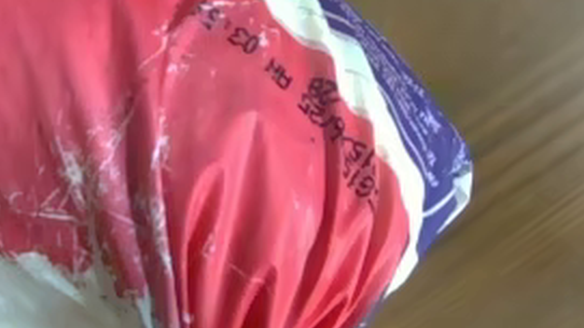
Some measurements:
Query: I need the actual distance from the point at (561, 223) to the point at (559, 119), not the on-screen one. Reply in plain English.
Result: As the crow flies, the point at (561, 223) to the point at (559, 119) is 4.1 cm.
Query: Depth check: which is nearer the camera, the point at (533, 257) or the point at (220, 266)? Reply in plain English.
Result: The point at (533, 257) and the point at (220, 266) differ in depth, and the closer of them is the point at (220, 266).
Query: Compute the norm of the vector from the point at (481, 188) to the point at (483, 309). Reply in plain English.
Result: The direct distance between the point at (481, 188) and the point at (483, 309) works out to 4.9 cm.
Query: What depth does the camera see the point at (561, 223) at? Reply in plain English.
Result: The z-distance from the camera to the point at (561, 223) is 28.9 cm.
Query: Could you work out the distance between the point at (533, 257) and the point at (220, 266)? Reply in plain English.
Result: In the real scene, the point at (533, 257) and the point at (220, 266) are separated by 23.9 cm, point to point.
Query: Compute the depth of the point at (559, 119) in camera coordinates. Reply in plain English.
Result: The camera sees the point at (559, 119) at a depth of 28.2 cm.
